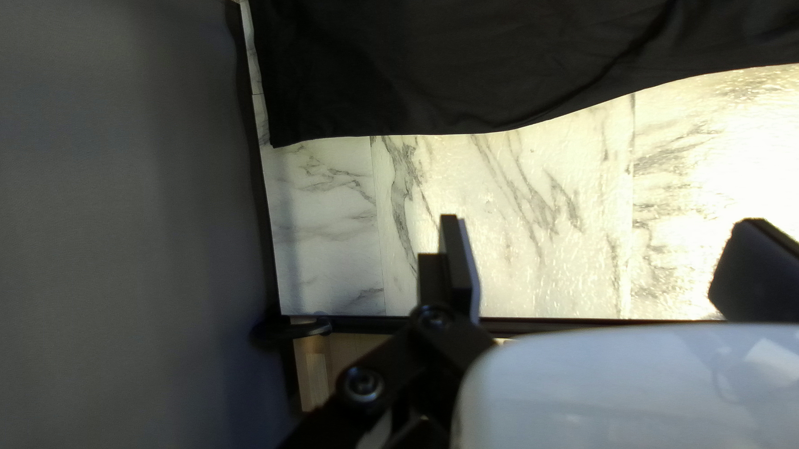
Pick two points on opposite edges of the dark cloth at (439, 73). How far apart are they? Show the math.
Physical span ≈ 51.4 cm
Edge pixels: (261, 73), (706, 73)
Apparent span = 706 - 261 = 445 px
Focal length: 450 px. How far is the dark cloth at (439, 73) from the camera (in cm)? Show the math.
Depth = focal length * physical span / apparent span = 450 * 51.4 / 445 = 52.0 cm
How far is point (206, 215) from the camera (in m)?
0.543
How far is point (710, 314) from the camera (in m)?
0.522
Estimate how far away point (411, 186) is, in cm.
57.0
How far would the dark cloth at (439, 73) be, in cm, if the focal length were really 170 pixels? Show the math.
Depth = focal length * physical span / apparent span = 170 * 51.4 / 445 = 19.6 cm
